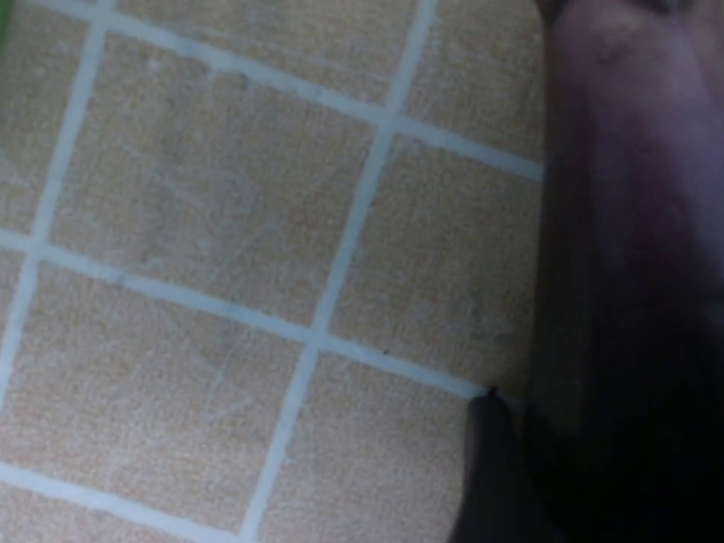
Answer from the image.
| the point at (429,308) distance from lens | 4.7 inches |
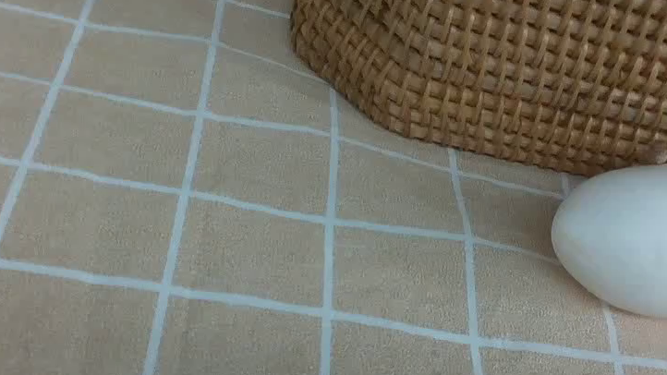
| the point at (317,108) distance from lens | 12.3 inches |
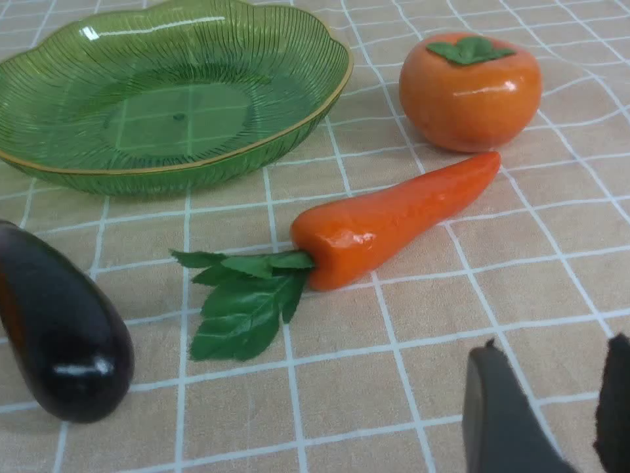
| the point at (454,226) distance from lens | 12.8 inches |
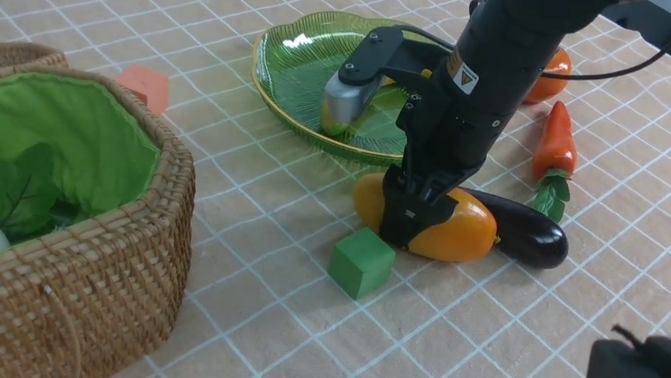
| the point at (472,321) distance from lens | 20.1 inches |
